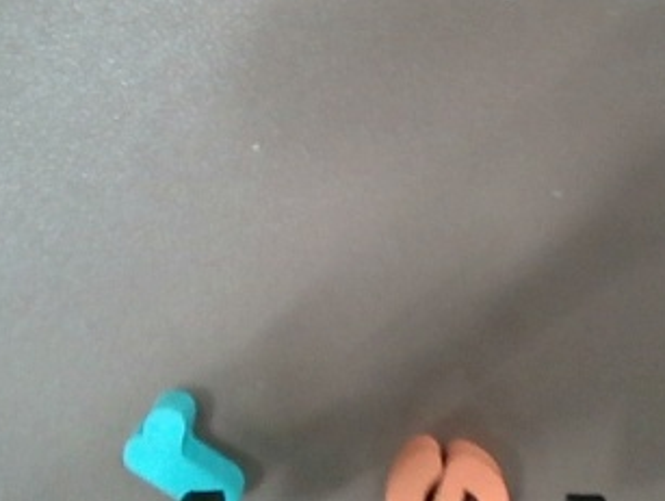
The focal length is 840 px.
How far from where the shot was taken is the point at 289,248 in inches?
6.63

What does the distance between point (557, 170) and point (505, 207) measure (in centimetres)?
1.2

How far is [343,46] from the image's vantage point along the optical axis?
15.8cm

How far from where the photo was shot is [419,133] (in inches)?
6.31

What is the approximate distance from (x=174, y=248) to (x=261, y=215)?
0.060 feet

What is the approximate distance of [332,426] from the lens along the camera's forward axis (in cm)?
17.7

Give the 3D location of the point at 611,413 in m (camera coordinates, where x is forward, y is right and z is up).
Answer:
(0.171, 0.059, -0.034)

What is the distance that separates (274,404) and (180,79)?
68mm

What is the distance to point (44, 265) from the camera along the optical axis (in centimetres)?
17.4

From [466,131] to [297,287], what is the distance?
0.046 metres

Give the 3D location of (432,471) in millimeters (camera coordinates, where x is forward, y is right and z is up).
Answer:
(171, 21, -45)

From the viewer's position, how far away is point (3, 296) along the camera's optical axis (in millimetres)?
176

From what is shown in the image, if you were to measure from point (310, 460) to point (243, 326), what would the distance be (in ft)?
0.106

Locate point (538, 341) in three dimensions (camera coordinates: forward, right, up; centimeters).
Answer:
(16.9, 4.2, -1.9)

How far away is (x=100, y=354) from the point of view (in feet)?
0.582

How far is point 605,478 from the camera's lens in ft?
0.573

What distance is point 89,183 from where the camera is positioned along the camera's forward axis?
0.554 feet

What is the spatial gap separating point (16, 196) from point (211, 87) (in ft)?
0.143
